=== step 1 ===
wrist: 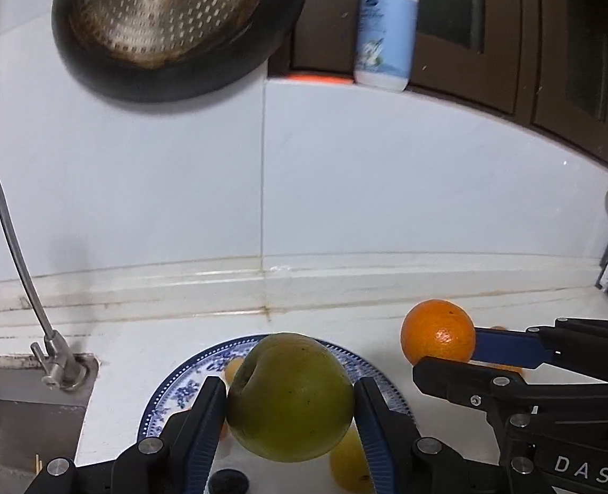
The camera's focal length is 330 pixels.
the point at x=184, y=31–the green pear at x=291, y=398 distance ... 256 millimeters
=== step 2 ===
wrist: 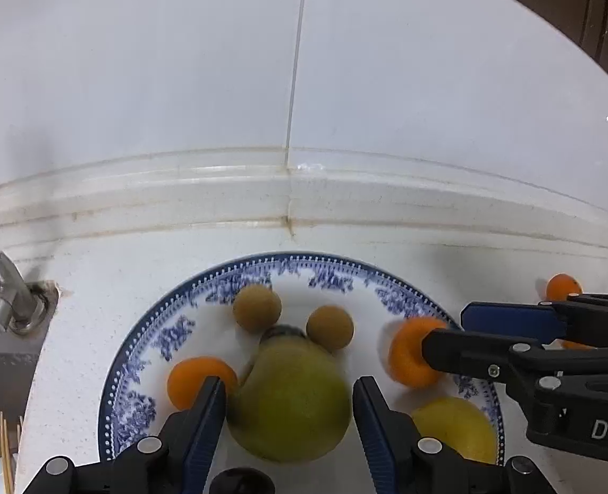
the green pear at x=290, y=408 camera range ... 90 millimeters
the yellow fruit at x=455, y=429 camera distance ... 110 millimeters
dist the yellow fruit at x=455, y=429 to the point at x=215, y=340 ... 134 millimeters
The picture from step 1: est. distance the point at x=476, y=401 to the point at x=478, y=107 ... 416 millimeters
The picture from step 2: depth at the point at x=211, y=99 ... 216 millimeters
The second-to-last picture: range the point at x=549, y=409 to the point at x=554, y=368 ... 331 millimeters
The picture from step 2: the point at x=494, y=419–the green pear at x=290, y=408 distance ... 134 millimeters
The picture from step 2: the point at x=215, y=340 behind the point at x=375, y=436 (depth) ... 95 millimeters
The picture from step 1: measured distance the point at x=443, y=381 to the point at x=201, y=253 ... 276 millimeters
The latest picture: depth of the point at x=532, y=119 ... 255 millimeters
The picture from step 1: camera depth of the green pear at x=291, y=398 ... 92 millimeters
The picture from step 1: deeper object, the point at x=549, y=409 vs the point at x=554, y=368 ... the point at x=554, y=368
